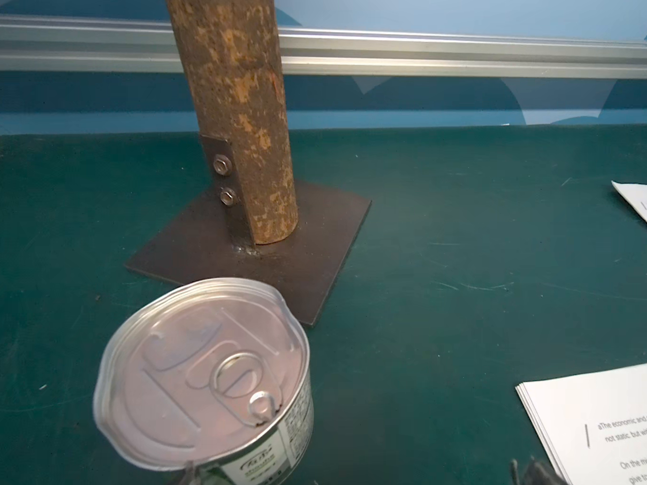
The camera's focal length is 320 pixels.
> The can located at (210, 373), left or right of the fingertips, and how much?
2.2 in to the left
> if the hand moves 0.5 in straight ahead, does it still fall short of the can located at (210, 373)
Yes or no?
yes
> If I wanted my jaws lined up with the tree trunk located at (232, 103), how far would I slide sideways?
2.8 in to the left
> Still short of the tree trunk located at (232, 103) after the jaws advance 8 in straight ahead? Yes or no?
no
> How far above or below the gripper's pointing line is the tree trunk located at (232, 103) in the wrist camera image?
3.7 in up
